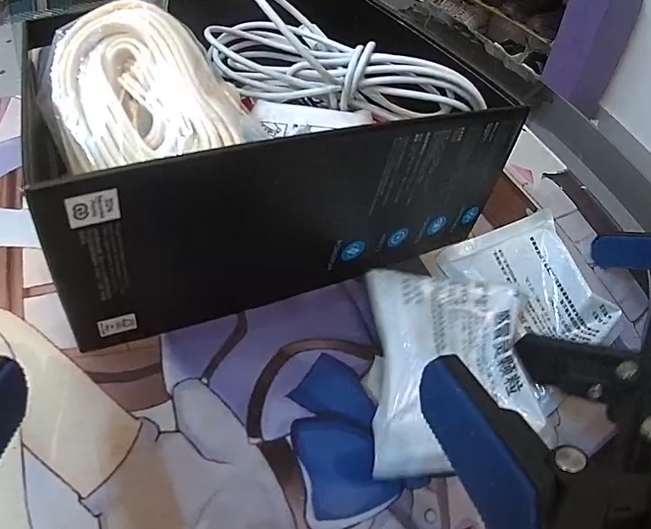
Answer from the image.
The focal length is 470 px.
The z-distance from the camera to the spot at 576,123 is 366 mm.
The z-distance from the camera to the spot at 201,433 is 137 mm.
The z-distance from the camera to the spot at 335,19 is 235 mm.
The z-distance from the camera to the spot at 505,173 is 272 mm.
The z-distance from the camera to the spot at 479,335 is 158 mm.
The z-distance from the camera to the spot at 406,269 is 201 mm.
